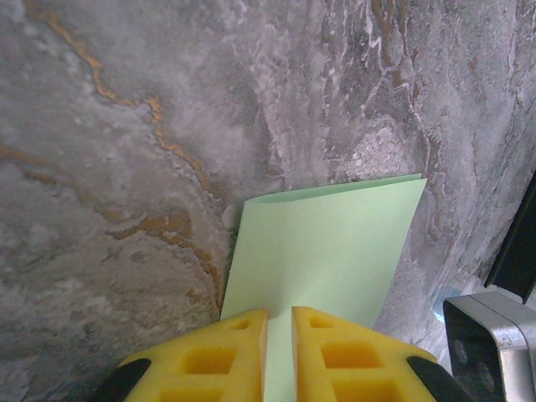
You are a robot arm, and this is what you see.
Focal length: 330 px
<question>Sideways distance, fingertips to the pale green paper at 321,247, in m?</question>
<answer>Best guess: 0.013 m to the right.</answer>
<question>How far must the jaws travel forward to reach the level of the pale green paper, in m?</question>
<answer>It's 0.015 m.</answer>
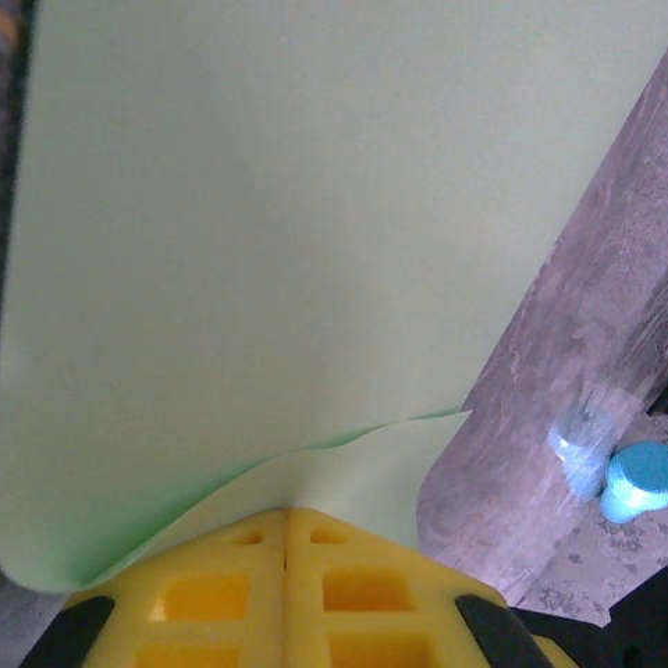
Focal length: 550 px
<question>Sideways distance, fingertips to the blue cap at 647,473, in m?</question>
<answer>Best guess: 0.249 m to the right.</answer>
<question>How far must the jaws travel forward to reach the level of the blue cap at 647,473, in m?</question>
<answer>It's 0.222 m.</answer>
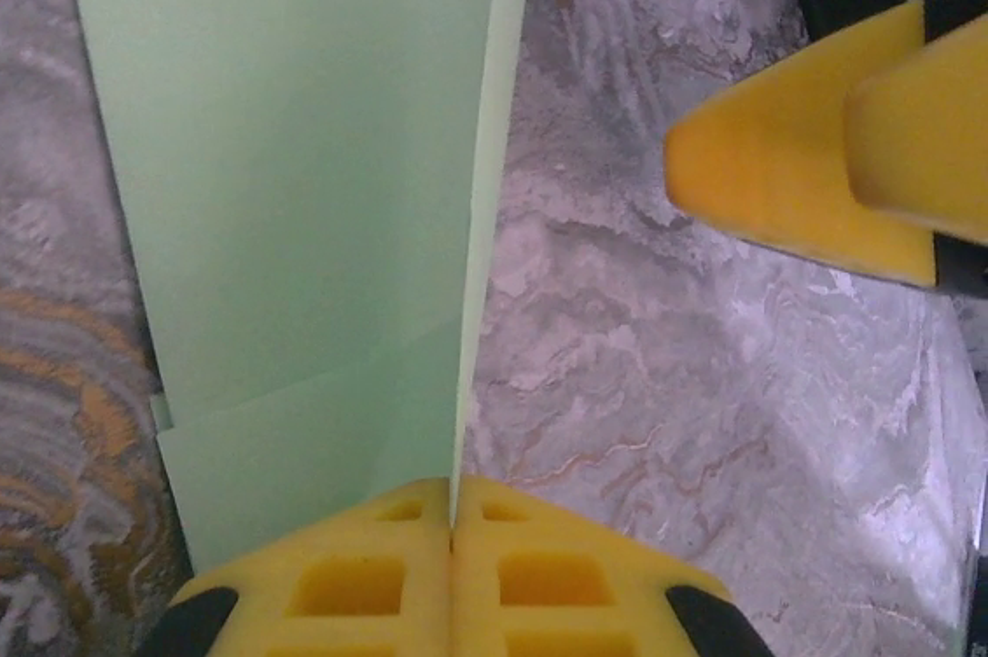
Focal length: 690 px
<question>Sideways distance, fingertips to the paper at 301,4, in m?</question>
<answer>Best guess: 0.025 m to the left.</answer>
<question>How far must the jaws travel forward to reach the level of the paper, in m?</question>
<answer>It's 0.053 m.</answer>
